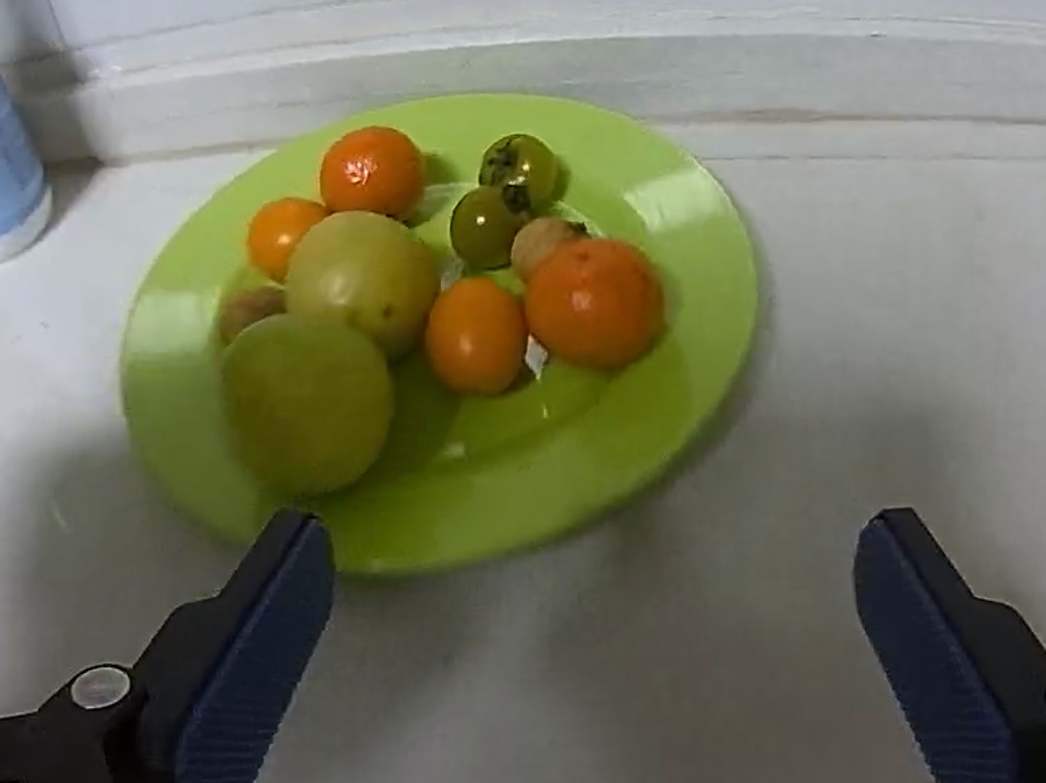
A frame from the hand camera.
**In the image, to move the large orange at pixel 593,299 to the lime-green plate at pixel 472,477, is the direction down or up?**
down

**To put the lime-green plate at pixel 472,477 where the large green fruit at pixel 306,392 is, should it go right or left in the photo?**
left

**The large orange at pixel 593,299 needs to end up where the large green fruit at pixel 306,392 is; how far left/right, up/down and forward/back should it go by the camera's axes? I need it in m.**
0.074 left, 0.023 down, 0.036 back

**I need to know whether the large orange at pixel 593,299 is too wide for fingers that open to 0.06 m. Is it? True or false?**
False.

